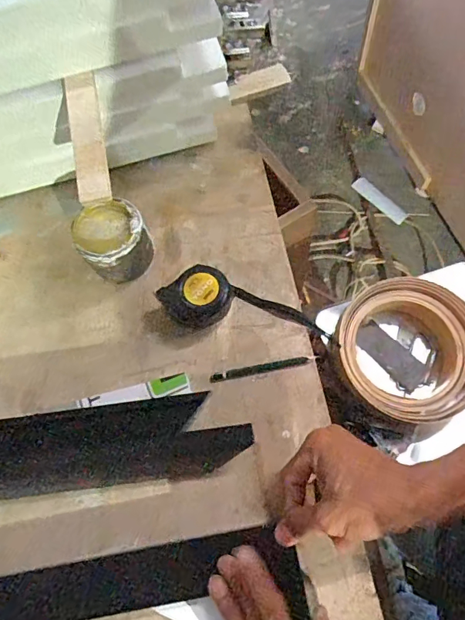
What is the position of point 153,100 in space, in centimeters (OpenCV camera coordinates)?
(-8.3, -22.0, 48.9)

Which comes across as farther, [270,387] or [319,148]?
[319,148]

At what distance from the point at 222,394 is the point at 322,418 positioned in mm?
100

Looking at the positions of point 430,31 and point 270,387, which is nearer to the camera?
point 270,387

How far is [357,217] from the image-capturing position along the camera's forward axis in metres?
1.424

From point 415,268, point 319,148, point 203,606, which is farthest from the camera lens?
point 319,148

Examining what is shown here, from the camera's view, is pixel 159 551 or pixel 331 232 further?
pixel 331 232

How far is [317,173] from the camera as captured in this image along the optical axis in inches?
59.16

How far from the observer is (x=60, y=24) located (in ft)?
1.336

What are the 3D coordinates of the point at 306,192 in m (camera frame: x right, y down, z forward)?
(0.237, -0.374, 1.486)

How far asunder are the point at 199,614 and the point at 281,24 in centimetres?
183.3

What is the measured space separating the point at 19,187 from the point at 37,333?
0.590ft

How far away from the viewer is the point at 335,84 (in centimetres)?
161.5

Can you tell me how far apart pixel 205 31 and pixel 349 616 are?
0.540 metres

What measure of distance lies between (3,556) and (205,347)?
0.864 ft

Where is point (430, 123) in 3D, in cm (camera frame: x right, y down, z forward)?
(55.3, -52.2, 130.5)

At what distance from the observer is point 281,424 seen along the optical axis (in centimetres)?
45.1

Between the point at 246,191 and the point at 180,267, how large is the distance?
0.397 feet

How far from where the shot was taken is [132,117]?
1.640 feet

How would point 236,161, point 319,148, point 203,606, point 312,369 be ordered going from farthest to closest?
point 319,148 > point 236,161 > point 312,369 > point 203,606

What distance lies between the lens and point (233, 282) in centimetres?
51.0

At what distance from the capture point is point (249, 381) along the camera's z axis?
1.533 feet

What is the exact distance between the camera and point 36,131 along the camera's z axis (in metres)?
0.489
